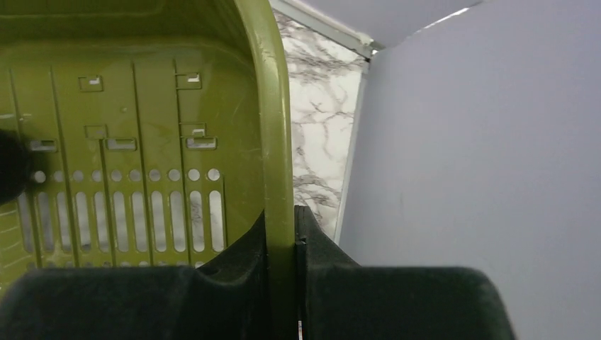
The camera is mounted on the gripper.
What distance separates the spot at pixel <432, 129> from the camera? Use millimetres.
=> Close to 406 millimetres.
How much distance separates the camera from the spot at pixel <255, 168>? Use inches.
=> Close to 8.1 inches.
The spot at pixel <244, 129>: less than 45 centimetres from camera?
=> Yes
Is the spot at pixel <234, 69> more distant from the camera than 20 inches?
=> No
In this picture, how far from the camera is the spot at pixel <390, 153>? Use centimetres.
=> About 46.1 centimetres.
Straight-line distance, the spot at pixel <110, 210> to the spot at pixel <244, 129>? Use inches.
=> That's roughly 4.3 inches.
